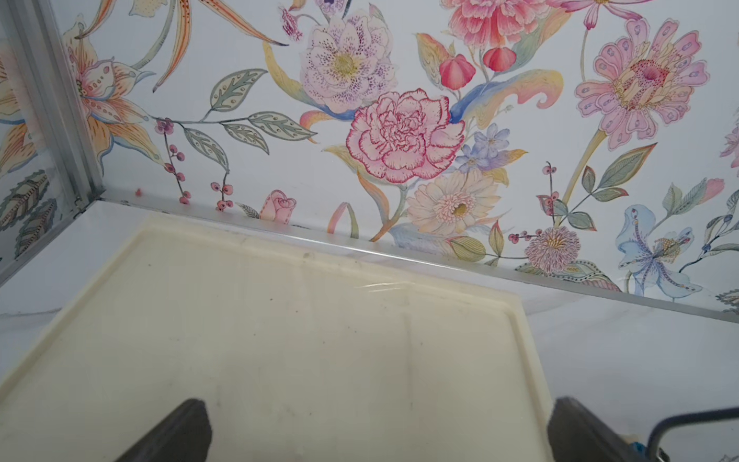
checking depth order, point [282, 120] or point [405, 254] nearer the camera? point [282, 120]
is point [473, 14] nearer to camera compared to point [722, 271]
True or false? True.
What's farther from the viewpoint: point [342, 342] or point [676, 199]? point [676, 199]
